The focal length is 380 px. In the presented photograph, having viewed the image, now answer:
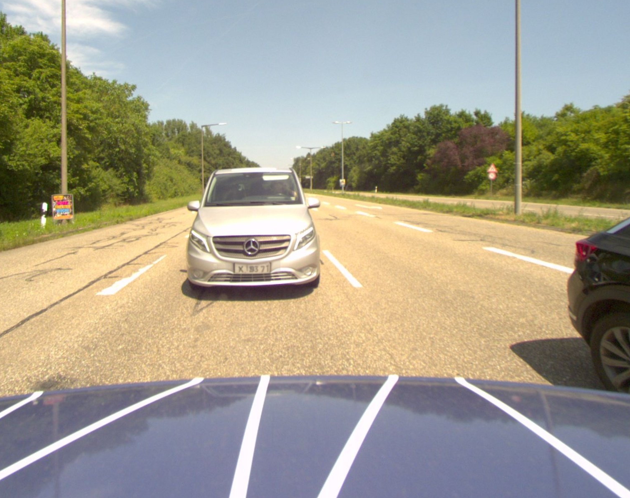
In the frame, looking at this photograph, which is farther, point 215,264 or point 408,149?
point 408,149

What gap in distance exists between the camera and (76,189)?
70.6 feet

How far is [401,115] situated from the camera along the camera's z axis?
66.0 meters

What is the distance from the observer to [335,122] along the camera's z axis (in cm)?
4371

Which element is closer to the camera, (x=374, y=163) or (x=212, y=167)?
(x=212, y=167)

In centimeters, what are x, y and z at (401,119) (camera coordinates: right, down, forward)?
(1469, -2259, 6557)

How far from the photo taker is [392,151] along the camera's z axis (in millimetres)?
64758

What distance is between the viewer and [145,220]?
57.8 feet

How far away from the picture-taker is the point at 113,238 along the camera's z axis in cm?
1173

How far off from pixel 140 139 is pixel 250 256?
28805 millimetres

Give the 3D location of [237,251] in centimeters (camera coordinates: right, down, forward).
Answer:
(-101, 3, 480)

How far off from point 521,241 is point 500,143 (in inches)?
1480

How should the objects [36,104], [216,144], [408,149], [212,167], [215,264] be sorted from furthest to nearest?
[216,144]
[212,167]
[408,149]
[36,104]
[215,264]

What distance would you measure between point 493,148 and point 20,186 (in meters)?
46.2

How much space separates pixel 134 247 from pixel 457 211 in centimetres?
1424

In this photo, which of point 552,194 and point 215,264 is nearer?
point 215,264

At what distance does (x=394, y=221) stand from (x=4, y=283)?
13563 millimetres

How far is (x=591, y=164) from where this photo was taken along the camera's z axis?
30.9 meters

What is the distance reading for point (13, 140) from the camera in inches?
531

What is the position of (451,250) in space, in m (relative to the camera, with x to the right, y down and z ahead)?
(3.13, -0.03, 9.54)

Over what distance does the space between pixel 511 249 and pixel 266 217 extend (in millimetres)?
6850

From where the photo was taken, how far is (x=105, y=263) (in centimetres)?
783

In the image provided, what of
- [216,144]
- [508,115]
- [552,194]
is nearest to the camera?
[552,194]
